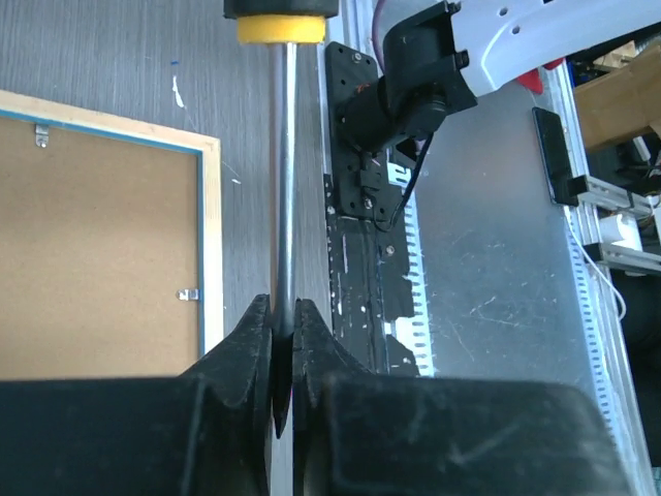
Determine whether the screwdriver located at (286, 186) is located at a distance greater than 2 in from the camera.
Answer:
Yep.
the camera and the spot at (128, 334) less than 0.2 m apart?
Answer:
Nope.
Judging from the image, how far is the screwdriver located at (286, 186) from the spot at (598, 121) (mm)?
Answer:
2850
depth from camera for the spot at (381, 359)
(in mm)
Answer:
441
